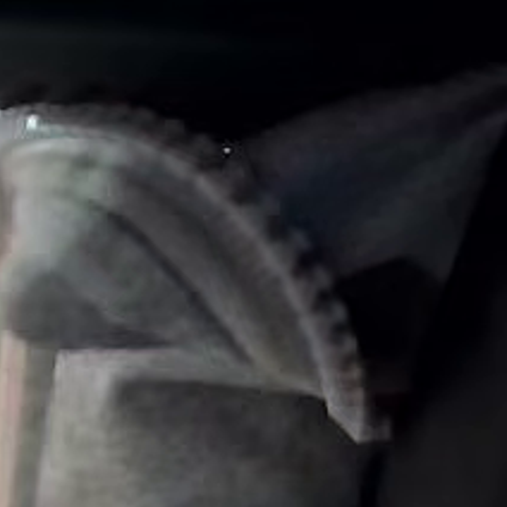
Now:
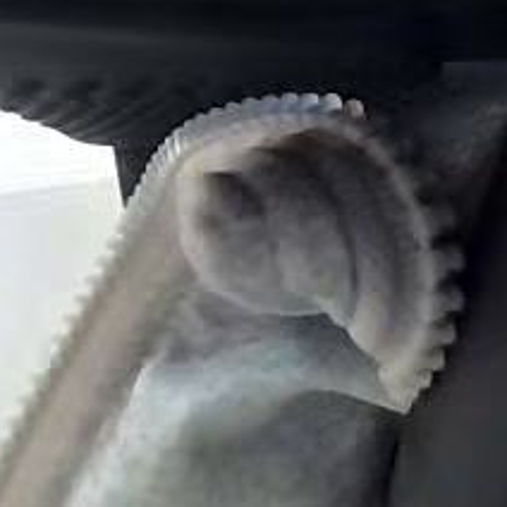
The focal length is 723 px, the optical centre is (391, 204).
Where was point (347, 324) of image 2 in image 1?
moved
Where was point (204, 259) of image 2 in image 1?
moved
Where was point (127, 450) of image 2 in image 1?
moved
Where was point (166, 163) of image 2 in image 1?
moved
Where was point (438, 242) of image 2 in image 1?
moved
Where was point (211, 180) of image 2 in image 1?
moved
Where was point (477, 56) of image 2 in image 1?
moved
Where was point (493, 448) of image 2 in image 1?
moved
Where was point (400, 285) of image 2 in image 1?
moved
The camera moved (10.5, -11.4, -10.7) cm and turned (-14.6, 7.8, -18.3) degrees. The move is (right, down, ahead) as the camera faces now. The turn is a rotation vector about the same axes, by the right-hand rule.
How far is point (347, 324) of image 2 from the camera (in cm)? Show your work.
Same point in image 1: it moved, so can't triangulate
Estimated depth: about 7.6 cm
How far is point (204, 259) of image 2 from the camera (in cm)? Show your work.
Same point in image 1: it moved, so can't triangulate
Estimated depth: about 7.3 cm
